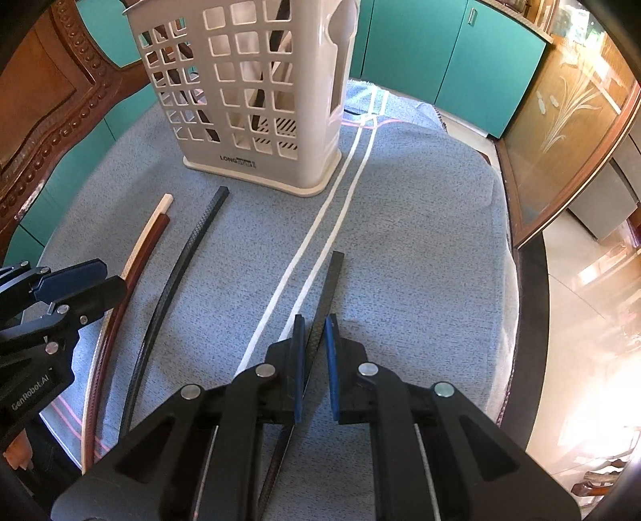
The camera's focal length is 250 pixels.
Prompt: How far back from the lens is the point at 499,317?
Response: 12.1 cm

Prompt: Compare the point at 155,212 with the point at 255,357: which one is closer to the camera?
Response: The point at 255,357

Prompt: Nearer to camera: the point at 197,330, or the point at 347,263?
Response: The point at 197,330

